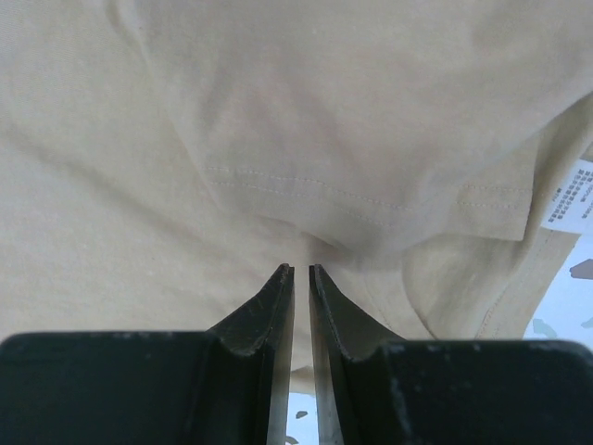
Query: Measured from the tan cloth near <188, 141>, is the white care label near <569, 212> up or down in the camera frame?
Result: down
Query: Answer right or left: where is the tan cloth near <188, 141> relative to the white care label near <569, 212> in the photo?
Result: left
